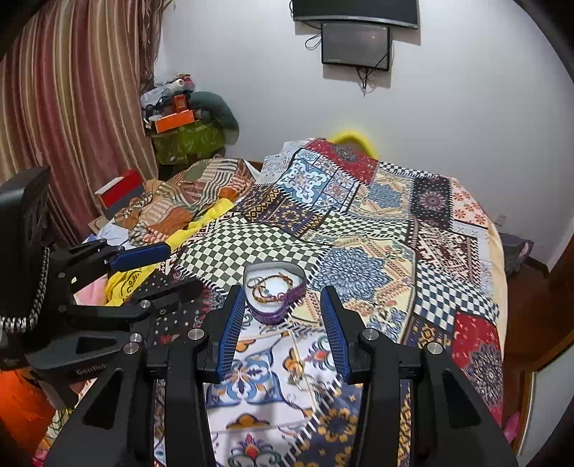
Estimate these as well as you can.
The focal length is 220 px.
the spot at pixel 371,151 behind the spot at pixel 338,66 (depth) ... 266mm
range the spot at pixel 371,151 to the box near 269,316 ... 1325mm
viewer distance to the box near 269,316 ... 297mm
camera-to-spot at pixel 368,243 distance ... 416mm
